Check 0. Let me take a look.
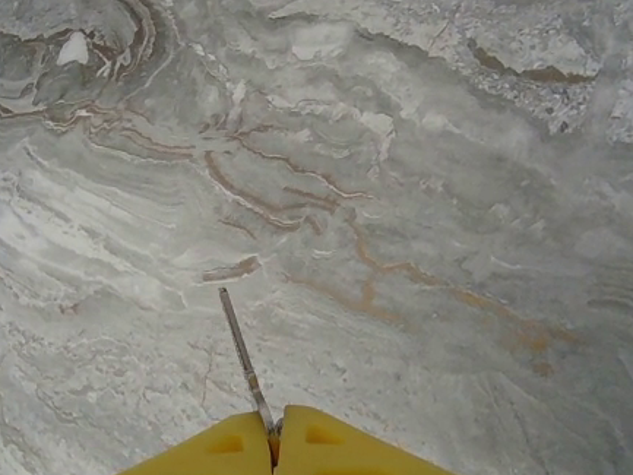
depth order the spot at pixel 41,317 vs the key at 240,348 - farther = spot at pixel 41,317
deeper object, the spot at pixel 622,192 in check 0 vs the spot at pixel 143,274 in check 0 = spot at pixel 143,274 in check 0
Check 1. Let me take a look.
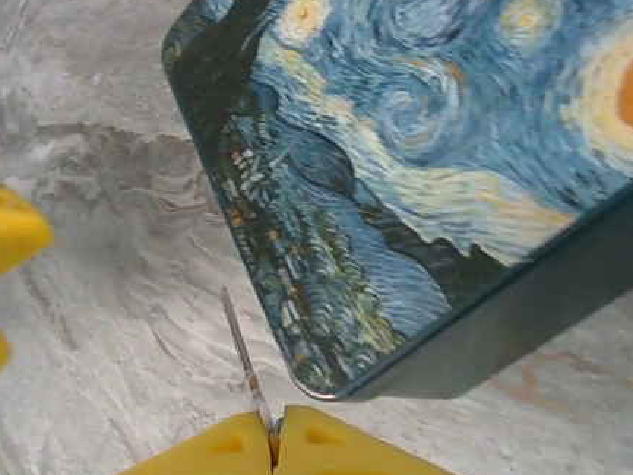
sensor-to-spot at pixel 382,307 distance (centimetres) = 14.5
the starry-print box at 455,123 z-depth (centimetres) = 14.3
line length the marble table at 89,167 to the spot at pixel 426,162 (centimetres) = 31.4
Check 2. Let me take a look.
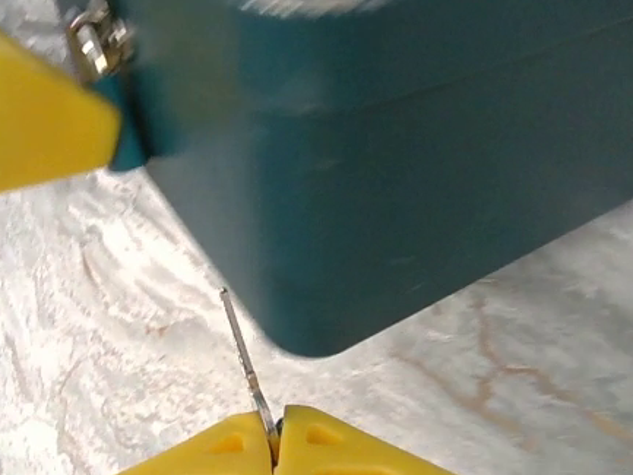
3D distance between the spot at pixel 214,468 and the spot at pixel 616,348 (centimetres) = 12.5
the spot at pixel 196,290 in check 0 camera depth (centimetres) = 21.2
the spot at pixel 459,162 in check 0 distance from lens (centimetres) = 18.2
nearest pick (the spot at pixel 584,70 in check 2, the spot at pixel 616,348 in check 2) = spot at pixel 584,70 in check 2
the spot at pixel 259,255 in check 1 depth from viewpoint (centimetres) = 17.6
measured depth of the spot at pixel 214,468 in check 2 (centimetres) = 7.2
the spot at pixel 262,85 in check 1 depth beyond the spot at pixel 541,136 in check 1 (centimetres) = 6.1
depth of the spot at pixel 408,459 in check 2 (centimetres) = 7.6
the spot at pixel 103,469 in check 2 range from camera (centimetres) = 21.7
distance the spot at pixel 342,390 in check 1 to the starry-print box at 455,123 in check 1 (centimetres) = 7.3
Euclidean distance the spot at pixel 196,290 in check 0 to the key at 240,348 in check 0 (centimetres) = 3.1
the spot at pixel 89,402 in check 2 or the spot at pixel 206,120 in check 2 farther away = spot at pixel 89,402 in check 2
